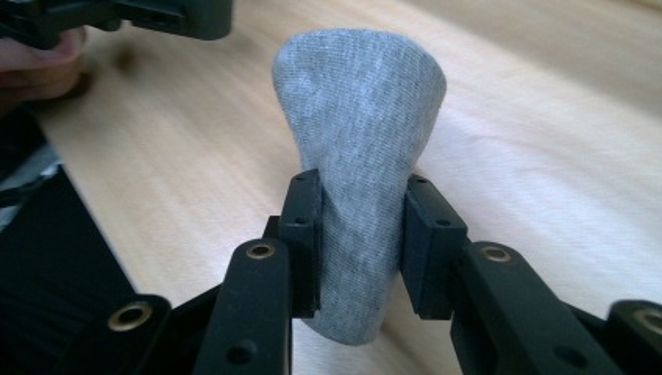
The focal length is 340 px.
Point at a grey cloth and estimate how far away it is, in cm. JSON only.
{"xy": [359, 82], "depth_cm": 8.2}
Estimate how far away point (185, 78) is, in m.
0.188
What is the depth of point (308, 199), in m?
0.083
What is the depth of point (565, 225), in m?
0.112
